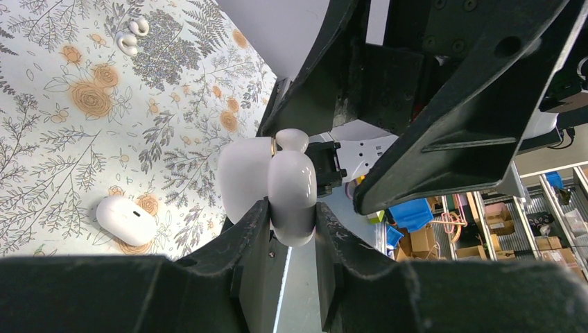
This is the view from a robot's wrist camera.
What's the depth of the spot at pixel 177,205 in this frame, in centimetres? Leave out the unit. 40.1
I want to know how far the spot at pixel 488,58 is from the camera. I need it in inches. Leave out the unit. 4.3
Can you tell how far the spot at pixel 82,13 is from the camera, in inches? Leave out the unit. 14.5
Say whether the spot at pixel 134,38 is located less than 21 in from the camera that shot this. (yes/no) Yes
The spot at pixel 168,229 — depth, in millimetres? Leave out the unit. 380
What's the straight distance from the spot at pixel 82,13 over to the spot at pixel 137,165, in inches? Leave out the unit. 7.9
